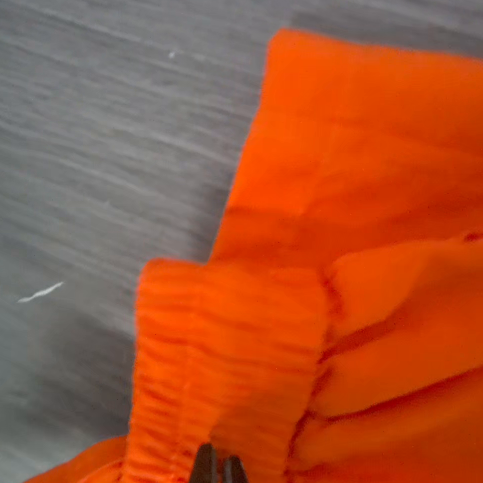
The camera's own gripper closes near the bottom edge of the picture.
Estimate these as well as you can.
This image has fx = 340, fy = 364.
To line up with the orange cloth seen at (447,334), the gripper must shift right.
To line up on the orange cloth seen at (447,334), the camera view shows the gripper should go up.
